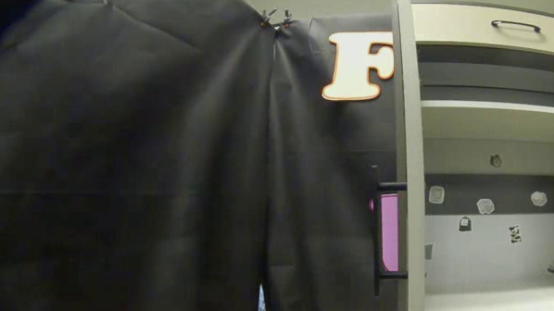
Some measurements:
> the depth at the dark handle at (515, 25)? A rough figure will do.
43 cm
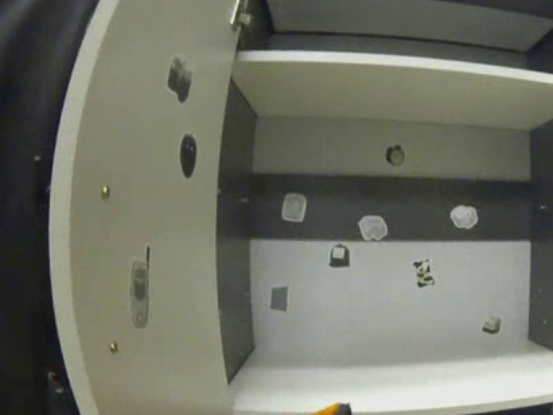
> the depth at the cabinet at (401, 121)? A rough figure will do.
69 cm
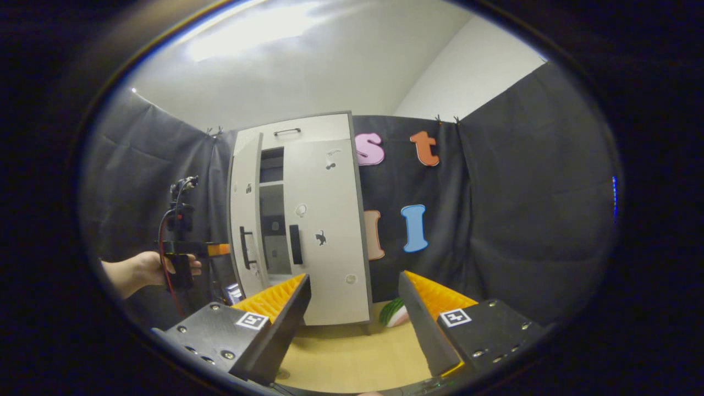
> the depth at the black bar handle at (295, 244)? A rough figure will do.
55 cm
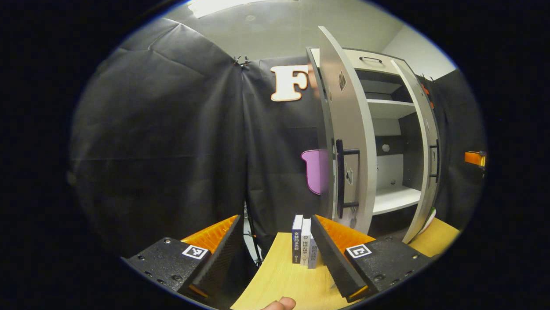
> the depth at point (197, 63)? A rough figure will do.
39 cm
